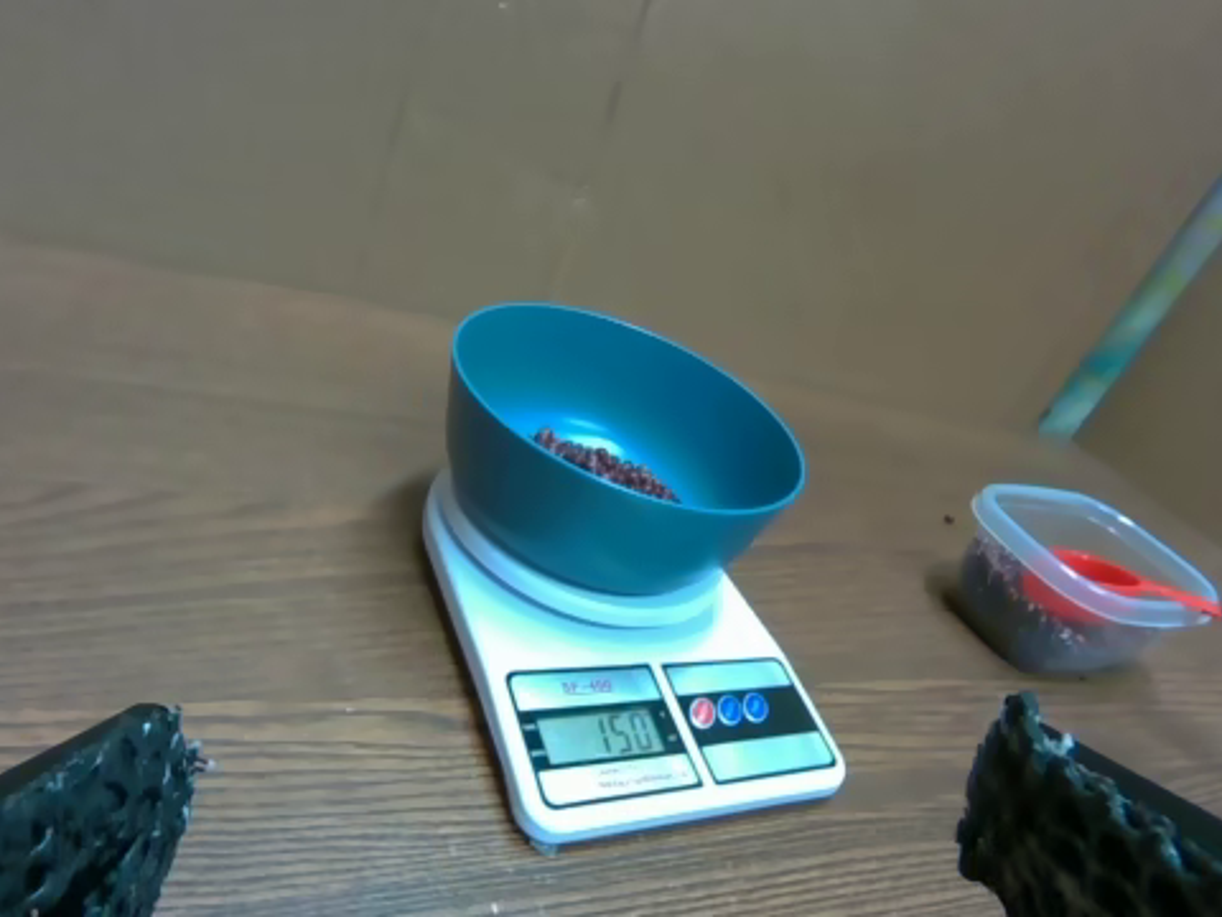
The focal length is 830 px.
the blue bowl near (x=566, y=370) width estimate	13.5 centimeters
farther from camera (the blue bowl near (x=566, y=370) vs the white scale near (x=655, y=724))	the blue bowl
